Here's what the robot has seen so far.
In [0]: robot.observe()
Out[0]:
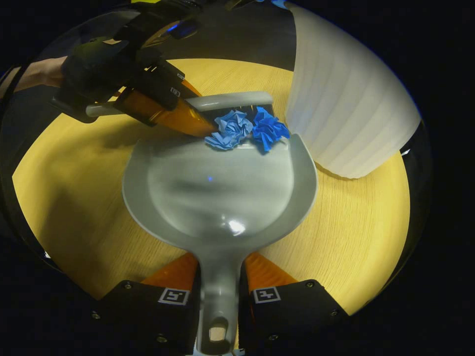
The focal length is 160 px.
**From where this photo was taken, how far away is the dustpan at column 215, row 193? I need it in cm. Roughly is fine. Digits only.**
17

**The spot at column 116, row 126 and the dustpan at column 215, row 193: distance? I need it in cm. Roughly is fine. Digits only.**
25

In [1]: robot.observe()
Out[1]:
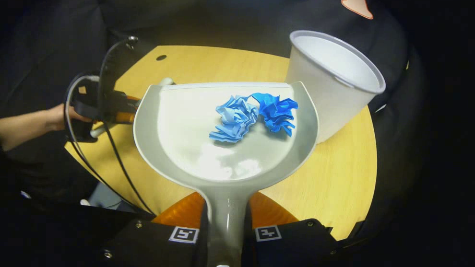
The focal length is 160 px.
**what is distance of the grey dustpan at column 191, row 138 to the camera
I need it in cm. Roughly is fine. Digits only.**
16

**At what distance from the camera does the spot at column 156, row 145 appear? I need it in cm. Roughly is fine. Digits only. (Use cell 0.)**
18

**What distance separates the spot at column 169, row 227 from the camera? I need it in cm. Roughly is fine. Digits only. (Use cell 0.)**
14

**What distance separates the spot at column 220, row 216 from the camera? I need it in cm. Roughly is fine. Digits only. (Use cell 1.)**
9

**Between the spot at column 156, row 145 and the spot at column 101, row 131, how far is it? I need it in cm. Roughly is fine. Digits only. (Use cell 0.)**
18

